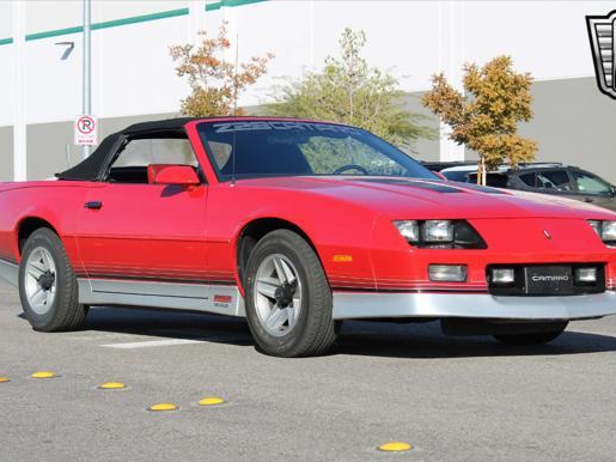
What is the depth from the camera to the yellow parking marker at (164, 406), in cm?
719.5
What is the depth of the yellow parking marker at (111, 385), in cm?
794.1
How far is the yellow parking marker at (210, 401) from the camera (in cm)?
732.8
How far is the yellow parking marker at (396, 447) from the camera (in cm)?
607.4
